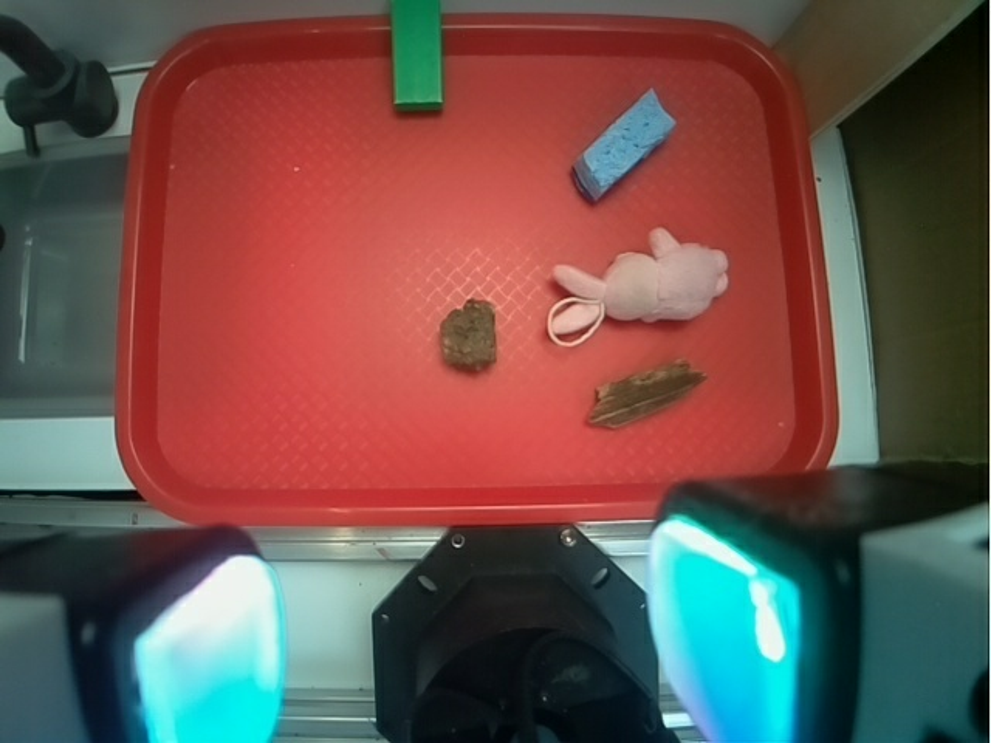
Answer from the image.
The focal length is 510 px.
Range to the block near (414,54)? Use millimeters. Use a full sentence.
The estimated depth of the block near (414,54) from the camera is 286 mm.
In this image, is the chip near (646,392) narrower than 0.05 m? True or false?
true
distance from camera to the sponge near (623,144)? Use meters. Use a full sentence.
The sponge near (623,144) appears at a camera distance of 0.280 m.
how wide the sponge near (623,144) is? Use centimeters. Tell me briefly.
The estimated width of the sponge near (623,144) is 2.7 cm.
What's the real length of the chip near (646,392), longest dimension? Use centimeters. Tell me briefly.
End to end, the chip near (646,392) spans about 6.6 cm.
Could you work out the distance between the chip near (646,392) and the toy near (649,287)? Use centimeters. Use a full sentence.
The actual distance between the chip near (646,392) and the toy near (649,287) is close to 5.8 cm.
